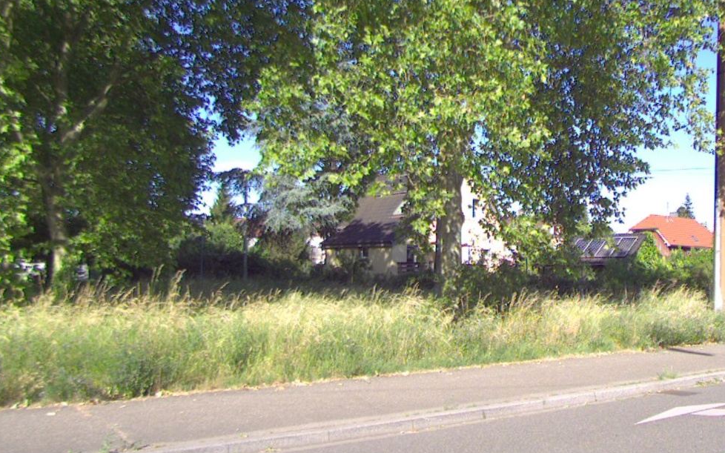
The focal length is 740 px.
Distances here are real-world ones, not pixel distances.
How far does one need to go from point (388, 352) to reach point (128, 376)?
12.1 feet

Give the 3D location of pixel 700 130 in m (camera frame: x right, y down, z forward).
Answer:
(7.50, -2.07, 15.78)

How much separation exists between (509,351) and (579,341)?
2.07 metres

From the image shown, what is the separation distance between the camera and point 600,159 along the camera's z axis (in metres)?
17.3

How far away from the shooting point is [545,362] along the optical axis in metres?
11.4

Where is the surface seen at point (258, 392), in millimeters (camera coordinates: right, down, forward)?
(-1215, 1892, 8796)

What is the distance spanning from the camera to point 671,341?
46.2ft

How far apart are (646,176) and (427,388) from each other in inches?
388

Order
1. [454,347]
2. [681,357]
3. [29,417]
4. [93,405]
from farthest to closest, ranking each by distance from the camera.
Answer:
[681,357], [454,347], [93,405], [29,417]

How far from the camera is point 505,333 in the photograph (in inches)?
465

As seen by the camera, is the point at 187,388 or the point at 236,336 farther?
the point at 236,336

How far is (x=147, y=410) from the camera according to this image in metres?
7.75

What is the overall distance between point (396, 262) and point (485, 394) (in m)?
33.6

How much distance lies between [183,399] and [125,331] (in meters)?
1.15

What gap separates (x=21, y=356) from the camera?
8.60 m

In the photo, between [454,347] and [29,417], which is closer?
[29,417]

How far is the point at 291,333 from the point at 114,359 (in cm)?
288

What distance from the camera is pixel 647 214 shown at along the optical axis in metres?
74.9

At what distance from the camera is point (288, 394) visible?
8.62 metres

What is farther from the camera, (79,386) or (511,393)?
(511,393)

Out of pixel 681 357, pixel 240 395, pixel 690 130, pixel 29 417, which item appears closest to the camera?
pixel 29 417

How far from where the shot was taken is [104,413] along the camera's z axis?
7.64 m

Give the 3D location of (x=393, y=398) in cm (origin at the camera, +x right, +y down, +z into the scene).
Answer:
(37, 192, 848)
